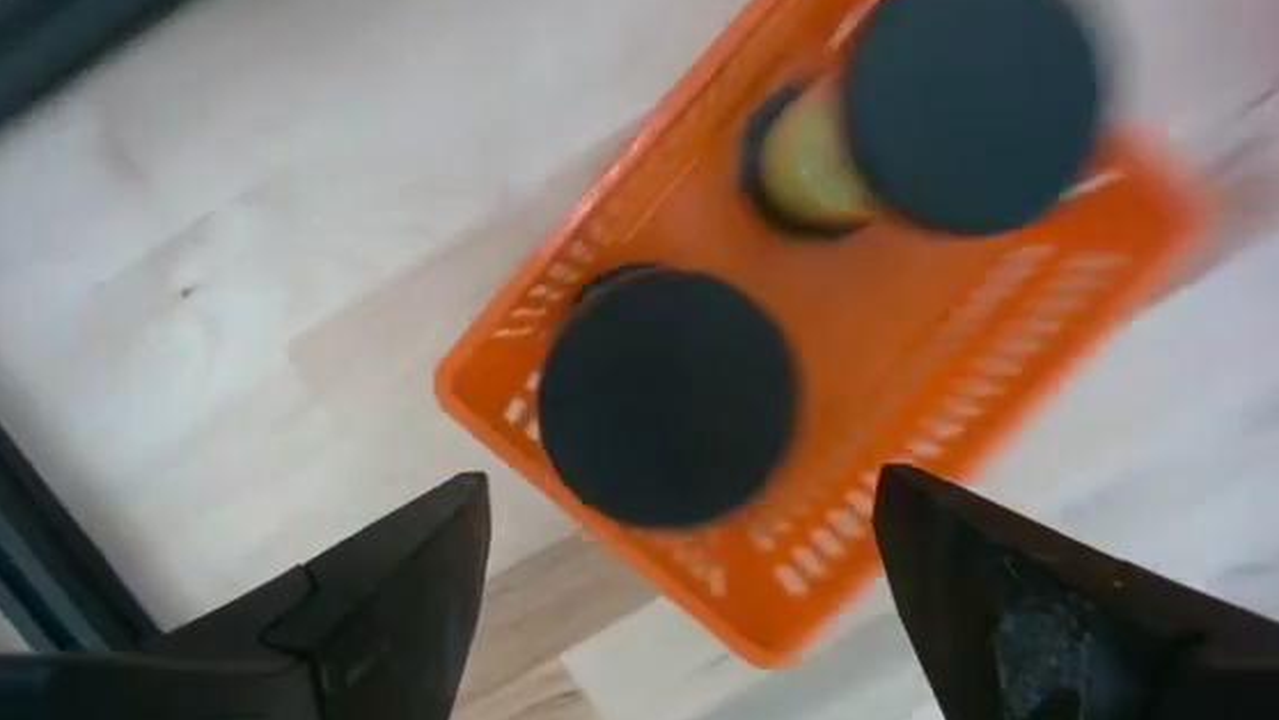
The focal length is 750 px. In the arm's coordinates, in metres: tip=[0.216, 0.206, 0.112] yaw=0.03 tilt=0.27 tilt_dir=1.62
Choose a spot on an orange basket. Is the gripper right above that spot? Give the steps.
Orange basket: at (943, 324)
Going straight down, the gripper lands at: (686, 484)
Offset right in the image ≈ 0.087 m
Offset up in the image ≈ 0.024 m
Image right, in the arm's axes = (cos(yaw), sin(yaw)) = (cos(0.03), sin(0.03)) = (1.000, 0.030)
Image up, in the arm's axes = (-sin(yaw), cos(yaw)) = (-0.030, 1.000)
Move = offset right * image right + offset up * image up = 0.087 * (1.000, 0.030) + 0.024 * (-0.030, 1.000) = (0.086, 0.027) m
Goal = tip + move = (0.216, 0.206) + (0.086, 0.027) = (0.302, 0.233) m
Distance to move = sqrt(0.086^2 + 0.027^2) = 0.090 m
Lined up (within 0.02 m)? 0.090 >= 0.02, so no
